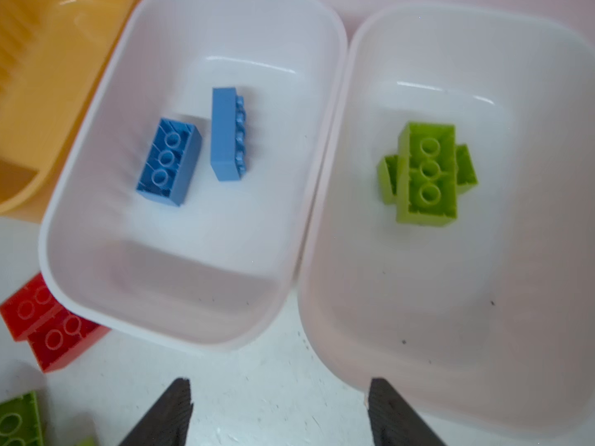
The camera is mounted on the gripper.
[request] Would a coin placed midway between the lime green lego at pixel (8, 437) and the blue lego at pixel (171, 161) be on the left of the blue lego at pixel (171, 161) in the photo?
[reply] Yes.
[request] Shove the lime green lego at pixel (8, 437) toward the blue lego at pixel (171, 161): does it go left or right in this picture?
[reply] Right.
